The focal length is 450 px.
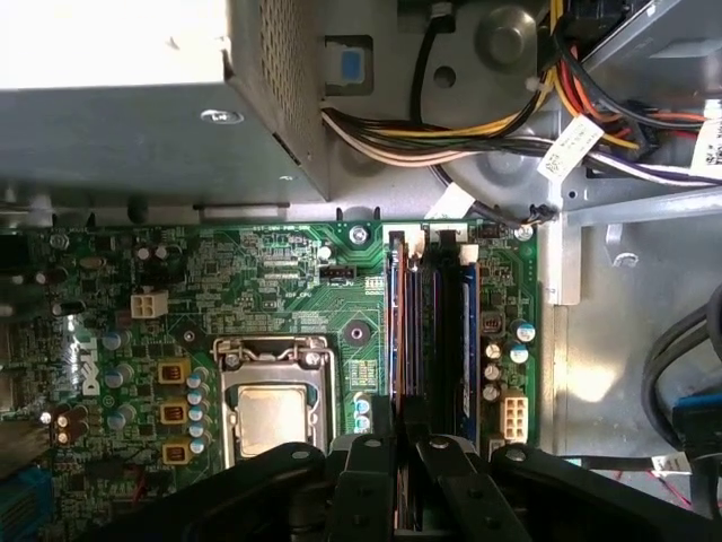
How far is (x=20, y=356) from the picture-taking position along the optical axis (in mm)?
200

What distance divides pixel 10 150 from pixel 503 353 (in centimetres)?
17.8

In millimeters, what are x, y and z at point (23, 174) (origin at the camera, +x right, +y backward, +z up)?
(-86, -112, 26)

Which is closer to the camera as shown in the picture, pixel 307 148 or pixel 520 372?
pixel 307 148

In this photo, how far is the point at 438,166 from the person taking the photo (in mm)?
198

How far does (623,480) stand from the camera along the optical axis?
0.722ft

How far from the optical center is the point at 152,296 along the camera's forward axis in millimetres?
189

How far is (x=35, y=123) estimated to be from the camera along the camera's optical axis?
67 mm

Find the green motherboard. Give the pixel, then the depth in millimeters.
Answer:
[227, 283], 197 millimeters

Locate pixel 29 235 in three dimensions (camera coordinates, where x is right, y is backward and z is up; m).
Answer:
(-0.146, -0.194, 0.018)

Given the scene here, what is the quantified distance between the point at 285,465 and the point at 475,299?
0.100 meters

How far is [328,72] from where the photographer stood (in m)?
0.199

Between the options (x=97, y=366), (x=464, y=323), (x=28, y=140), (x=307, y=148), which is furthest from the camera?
(x=97, y=366)

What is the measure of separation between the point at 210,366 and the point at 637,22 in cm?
19.7

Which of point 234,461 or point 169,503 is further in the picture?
point 234,461

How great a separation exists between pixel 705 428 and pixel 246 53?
237 mm

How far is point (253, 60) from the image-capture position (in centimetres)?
6.4

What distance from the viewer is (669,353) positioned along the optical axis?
20.5 centimetres

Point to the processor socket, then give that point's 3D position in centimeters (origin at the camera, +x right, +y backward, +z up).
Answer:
(272, 395), at (-3.9, -19.6, -5.3)
